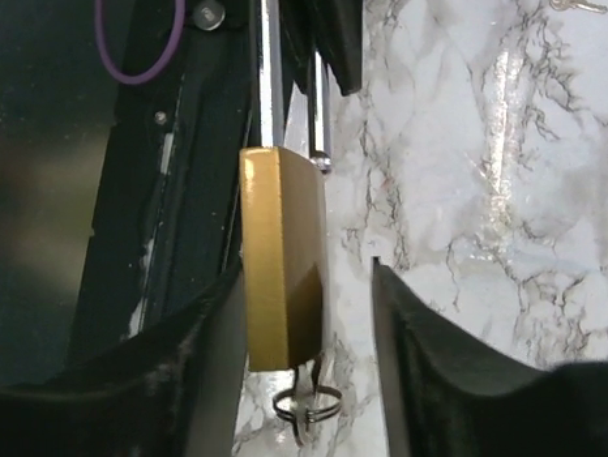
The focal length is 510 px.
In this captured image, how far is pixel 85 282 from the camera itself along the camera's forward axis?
1.507 ft

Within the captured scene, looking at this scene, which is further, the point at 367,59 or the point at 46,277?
the point at 46,277

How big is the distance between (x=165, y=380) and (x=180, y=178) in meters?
0.388

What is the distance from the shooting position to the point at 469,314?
0.386 metres

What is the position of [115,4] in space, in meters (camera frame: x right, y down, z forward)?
(-0.177, -0.210, 0.479)

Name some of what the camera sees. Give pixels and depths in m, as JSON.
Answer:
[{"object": "loose small key", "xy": [572, 1], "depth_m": 0.388}]

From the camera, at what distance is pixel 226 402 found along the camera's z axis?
112 mm

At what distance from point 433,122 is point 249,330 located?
1.115 feet

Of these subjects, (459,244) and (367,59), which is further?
(367,59)

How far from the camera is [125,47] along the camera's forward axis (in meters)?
0.472

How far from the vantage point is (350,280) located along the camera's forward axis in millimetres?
409

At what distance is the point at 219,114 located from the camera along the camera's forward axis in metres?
0.449

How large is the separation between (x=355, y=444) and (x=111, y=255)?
0.259 meters

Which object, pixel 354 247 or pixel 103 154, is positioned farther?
pixel 103 154

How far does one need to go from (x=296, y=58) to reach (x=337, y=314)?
281mm

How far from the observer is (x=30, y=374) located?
1.518 ft

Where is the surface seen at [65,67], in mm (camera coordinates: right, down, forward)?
(-224, -152, 486)

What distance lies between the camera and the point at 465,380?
0.069m
